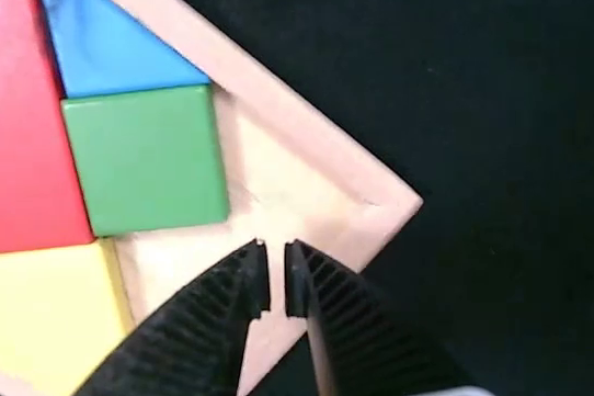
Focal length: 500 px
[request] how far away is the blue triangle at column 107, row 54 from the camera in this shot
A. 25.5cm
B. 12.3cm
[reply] B.
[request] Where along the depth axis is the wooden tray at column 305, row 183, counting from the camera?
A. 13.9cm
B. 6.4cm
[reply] A.
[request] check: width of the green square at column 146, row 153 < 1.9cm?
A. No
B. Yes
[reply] A.
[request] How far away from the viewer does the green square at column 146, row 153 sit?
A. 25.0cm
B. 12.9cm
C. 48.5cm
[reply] B.
